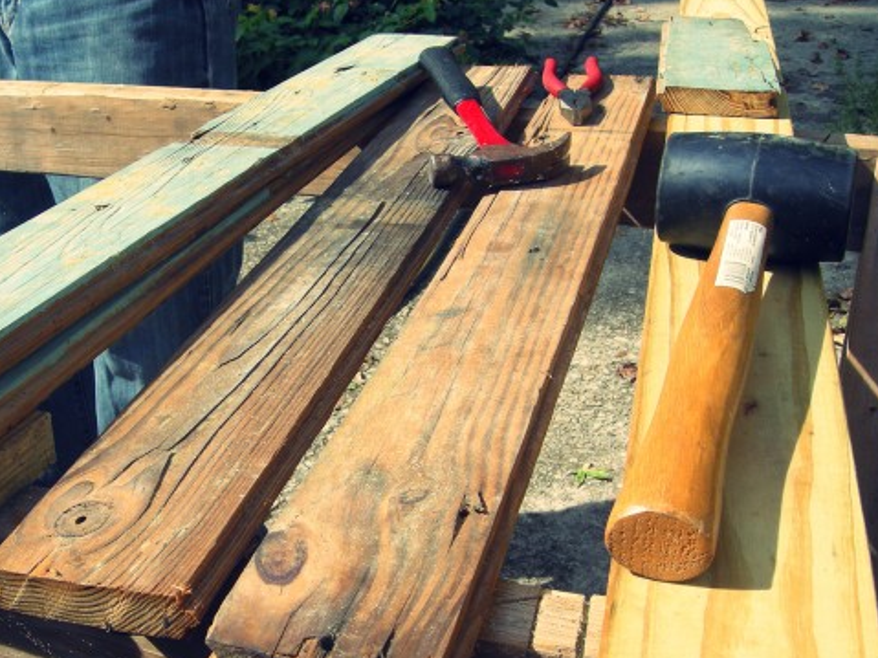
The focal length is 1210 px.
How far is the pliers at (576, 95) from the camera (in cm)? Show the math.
Edges: (587, 57), (586, 121)
True size across the line of sight ≈ 12.2 cm
Apparent size = √((587 - 586)² + (121 - 57)²) = 64 px
Distance from the camera = focal length × true size / apparent size = 1210 × 12.2 / 64 = 230.7 cm
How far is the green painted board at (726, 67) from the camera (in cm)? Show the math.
Edges: (657, 67), (777, 67)
True size across the line of sight ≈ 22.6 cm
Apparent size = 777 - 657 = 120 px
Distance from the camera = focal length × true size / apparent size = 1210 × 22.6 / 120 = 227.9 cm
